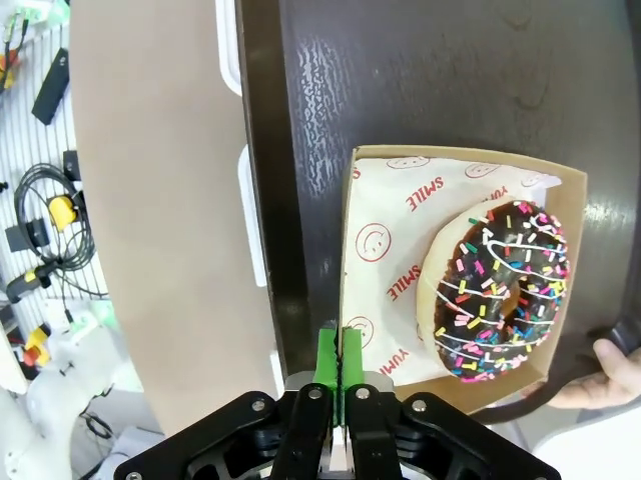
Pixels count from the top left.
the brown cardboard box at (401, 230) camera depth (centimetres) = 16
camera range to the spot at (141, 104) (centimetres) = 39
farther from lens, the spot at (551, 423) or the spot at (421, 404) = spot at (551, 423)
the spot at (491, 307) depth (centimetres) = 15
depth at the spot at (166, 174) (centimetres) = 42
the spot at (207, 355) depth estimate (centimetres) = 51
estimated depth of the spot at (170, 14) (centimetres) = 35
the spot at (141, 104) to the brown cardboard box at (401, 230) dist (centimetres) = 39
